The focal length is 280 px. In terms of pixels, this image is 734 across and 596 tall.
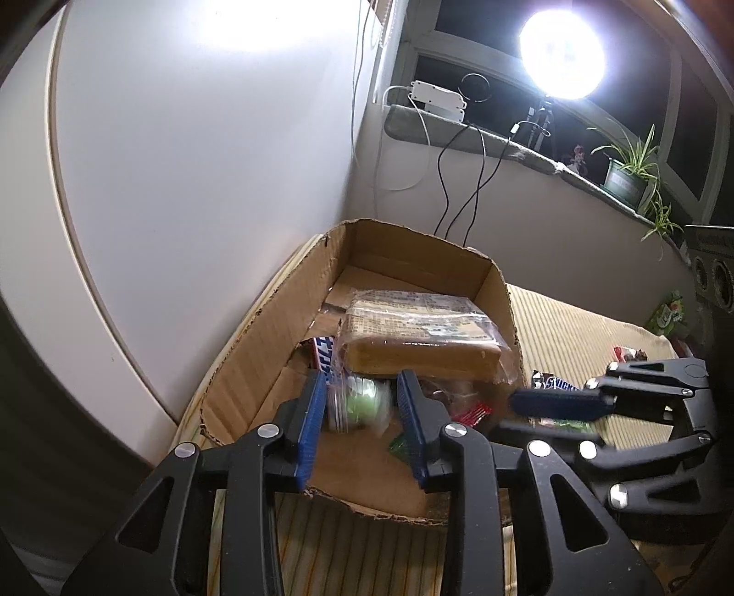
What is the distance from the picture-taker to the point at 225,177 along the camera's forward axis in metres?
0.170

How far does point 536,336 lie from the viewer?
298 mm

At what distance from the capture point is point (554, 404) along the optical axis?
11.6 cm

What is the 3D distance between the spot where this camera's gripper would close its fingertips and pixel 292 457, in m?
0.062

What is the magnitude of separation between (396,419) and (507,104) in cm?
212.3

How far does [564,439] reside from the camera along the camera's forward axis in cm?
8.4

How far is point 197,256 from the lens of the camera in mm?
167

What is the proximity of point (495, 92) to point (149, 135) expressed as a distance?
212.3 cm

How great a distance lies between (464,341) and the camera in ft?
0.585

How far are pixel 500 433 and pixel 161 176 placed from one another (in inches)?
8.12

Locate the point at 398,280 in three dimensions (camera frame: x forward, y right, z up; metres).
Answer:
(0.323, 0.042, 0.028)

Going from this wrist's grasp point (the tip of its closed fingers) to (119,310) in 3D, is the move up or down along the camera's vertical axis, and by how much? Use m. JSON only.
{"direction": "up", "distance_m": 0.032}

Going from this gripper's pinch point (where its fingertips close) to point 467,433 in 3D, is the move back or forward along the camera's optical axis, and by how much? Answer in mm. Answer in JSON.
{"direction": "back", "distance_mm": 54}

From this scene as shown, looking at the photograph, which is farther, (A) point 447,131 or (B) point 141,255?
(A) point 447,131

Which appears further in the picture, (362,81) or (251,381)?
(362,81)

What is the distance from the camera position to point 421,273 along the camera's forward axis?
1.037 feet

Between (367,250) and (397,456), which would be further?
(367,250)

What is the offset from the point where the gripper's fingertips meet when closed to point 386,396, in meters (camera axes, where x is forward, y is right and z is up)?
(0.050, 0.016, -0.026)

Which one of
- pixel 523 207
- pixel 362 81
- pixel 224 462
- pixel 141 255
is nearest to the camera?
pixel 224 462

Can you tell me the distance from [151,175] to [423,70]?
206.6 centimetres

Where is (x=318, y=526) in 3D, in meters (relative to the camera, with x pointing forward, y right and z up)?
(0.127, -0.026, -0.130)

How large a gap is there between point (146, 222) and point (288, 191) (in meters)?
0.210

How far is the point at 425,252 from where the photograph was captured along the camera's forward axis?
0.303m

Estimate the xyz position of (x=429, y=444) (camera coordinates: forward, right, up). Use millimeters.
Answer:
(75, 20, -41)

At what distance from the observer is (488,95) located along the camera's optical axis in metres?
1.391

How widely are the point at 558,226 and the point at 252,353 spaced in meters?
0.751

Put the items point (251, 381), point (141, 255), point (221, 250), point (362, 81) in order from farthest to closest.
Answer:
1. point (362, 81)
2. point (221, 250)
3. point (251, 381)
4. point (141, 255)
